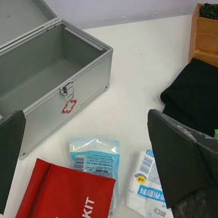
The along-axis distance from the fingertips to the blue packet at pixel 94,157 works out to 65 mm.
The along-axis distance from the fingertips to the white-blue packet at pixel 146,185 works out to 16 mm.
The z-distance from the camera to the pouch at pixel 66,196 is 319 mm.
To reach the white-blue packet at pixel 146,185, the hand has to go right.
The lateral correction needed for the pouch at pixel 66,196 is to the left.
